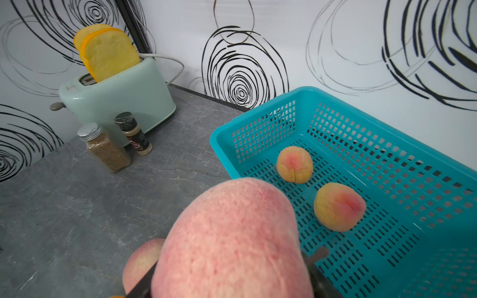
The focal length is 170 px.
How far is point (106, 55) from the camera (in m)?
0.362
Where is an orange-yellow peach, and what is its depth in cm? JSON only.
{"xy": [340, 206], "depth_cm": 23.9}
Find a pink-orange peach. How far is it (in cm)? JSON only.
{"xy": [146, 255], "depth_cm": 23.1}
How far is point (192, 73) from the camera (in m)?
0.625
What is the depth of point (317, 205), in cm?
27.0
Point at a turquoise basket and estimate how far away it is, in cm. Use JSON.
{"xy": [406, 252], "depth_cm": 25.0}
